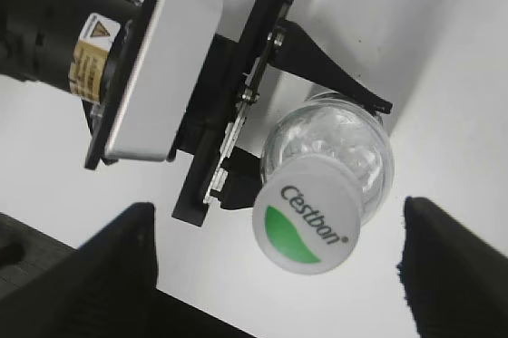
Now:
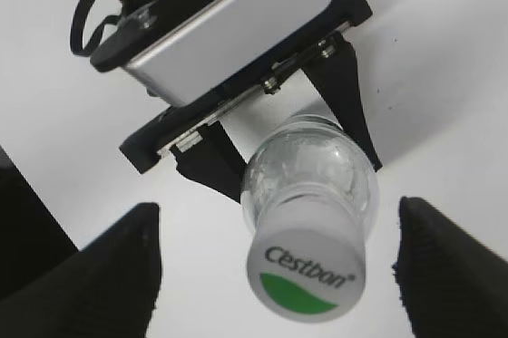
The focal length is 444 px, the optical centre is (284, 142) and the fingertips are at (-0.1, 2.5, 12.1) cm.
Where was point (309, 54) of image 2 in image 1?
[267, 52]
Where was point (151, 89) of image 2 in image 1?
[136, 159]
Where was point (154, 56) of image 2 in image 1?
[117, 135]
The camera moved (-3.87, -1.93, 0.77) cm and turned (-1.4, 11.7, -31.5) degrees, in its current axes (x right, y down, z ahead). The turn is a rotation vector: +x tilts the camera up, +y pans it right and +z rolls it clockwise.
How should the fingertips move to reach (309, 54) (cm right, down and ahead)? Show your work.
Same point in image 1: (267, 52)
Lens distortion: small
Without the rotation = (267, 52) rotated by (1.4, -11.7, 31.5) degrees = (233, 19)
Disparity in x = 233 - 309 = -76 px
Pixels from centre = 233 - 284 = -51 px
Depth = (focal length * move right - pixels from centre * move ahead) / disparity = (444 * (-3.87) - (-51) * 0.77) / (-76) = (-1718.28 - (-39.27)) / (-76) = -1679.01 / (-76) = 22.1 cm
Right of the camera = (x - centre x) * depth / focal length = (309 - 284) * 22.1 / 444 = 1.2 cm
Down from the camera = (y - centre y) * depth / focal length = (54 - 142) * 22.1 / 444 = -4.4 cm
From the fingertips = (right, down, depth) - fingertips = (1.2, -4.4, 22.1) - (-0.1, 2.5, 12.1) = (1.3, -6.9, 10.0) cm
Would the fingertips close on that exact spot? no
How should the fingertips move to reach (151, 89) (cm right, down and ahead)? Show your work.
Same point in image 1: (136, 159)
Lens distortion: small
Without the rotation = (136, 159) rotated by (1.4, -11.7, 31.5) degrees = (48, 36)
Disparity in x = 48 - 151 = -103 px
Pixels from centre = 48 - 284 = -236 px
Depth = (focal length * move right - pixels from centre * move ahead) / disparity = (444 * (-3.87) - (-236) * 0.77) / (-103) = (-1718.28 - (-181.72)) / (-103) = -1536.56 / (-103) = 14.9 cm
Right of the camera = (x - centre x) * depth / focal length = (151 - 284) * 14.9 / 444 = -4.5 cm
Down from the camera = (y - centre y) * depth / focal length = (89 - 142) * 14.9 / 444 = -1.8 cm
From the fingertips = (right, down, depth) - fingertips = (-4.5, -1.8, 14.9) - (-0.1, 2.5, 12.1) = (-4.4, -4.3, 2.8) cm
Would the fingertips close on that exact spot? no
